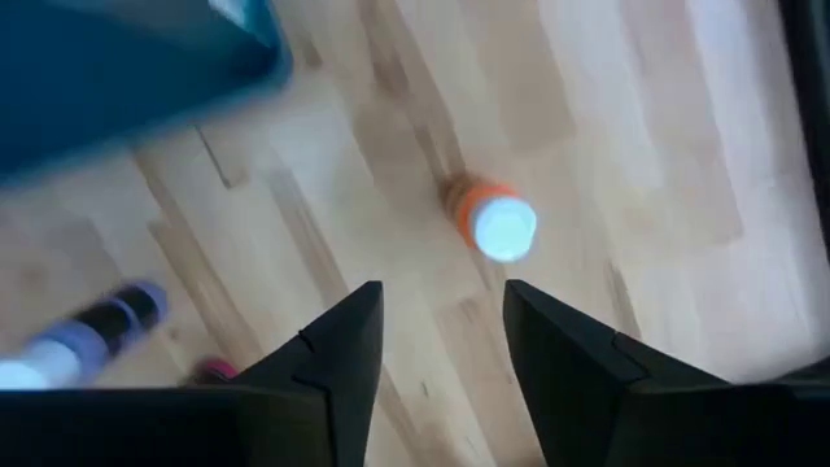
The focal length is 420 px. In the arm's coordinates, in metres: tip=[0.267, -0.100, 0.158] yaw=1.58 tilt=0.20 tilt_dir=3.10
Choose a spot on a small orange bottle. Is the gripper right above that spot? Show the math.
Small orange bottle: pixel (490, 214)
Spot straight below the gripper: (426, 218)
Offset right in the picture ≈ 0.023 m
Offset up in the picture ≈ 0.015 m
Picture right, in the arm's axes = (cos(yaw), sin(yaw)) = (cos(1.58), sin(1.58)) = (-0.009, 1.000)
Picture up, in the arm's axes = (-sin(yaw), cos(yaw)) = (-1.000, -0.009)
Move = offset right × picture right + offset up × picture up = 0.023 × (-0.009, 1.000) + 0.015 × (-1.000, -0.009) = (-0.015, 0.023) m
New position = tip + move = (0.267, -0.100) + (-0.015, 0.023) = (0.252, -0.077) m
Length of the move = √((-0.015)² + 0.023²) = 0.027 m
Lined up (within 0.02 m)? 0.027 ≥ 0.02, so no
